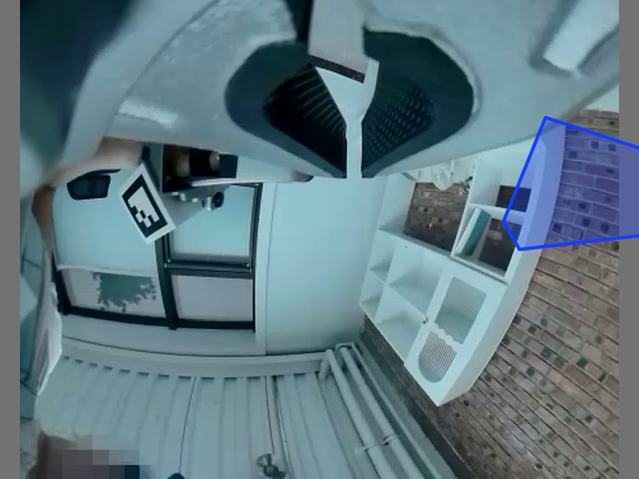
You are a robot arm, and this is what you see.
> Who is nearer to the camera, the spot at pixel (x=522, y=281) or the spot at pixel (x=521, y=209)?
spot at pixel (x=522, y=281)
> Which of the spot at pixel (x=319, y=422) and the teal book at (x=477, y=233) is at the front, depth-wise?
teal book at (x=477, y=233)
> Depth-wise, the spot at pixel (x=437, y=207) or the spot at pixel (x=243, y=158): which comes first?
spot at pixel (x=243, y=158)
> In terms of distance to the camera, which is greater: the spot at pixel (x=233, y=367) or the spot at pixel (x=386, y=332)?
spot at pixel (x=233, y=367)
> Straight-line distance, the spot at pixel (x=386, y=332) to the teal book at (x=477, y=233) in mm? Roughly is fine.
830
